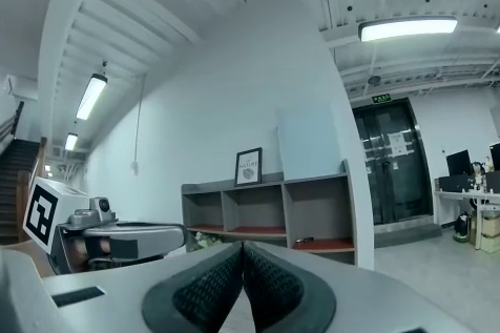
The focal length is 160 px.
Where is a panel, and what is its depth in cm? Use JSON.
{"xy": [309, 141], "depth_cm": 62.6}
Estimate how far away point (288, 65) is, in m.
0.811
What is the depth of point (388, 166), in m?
2.538
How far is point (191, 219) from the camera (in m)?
0.934
